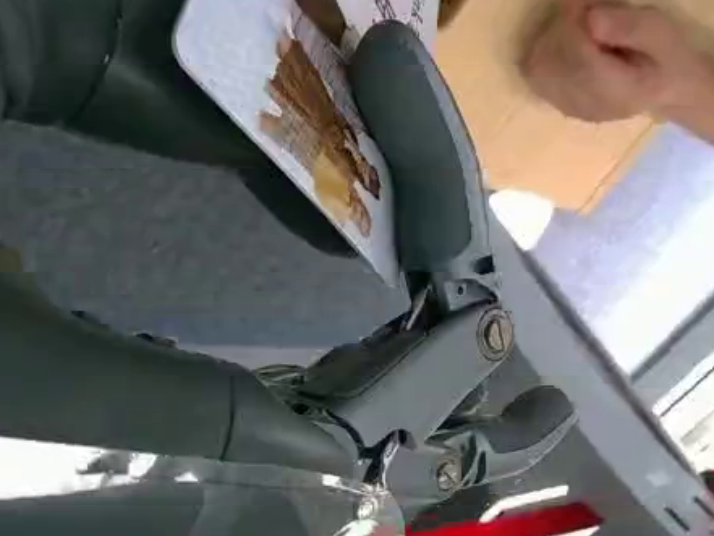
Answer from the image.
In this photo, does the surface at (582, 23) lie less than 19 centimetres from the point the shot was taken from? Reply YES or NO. NO
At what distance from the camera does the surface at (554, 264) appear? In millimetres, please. ~2202 millimetres
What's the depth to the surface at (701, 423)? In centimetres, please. ~347.1 centimetres
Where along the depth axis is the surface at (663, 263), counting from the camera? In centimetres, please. ~253.9 centimetres
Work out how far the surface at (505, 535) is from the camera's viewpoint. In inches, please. ~41.9 inches
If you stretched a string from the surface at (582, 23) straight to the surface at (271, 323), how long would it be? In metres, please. ~1.496 metres
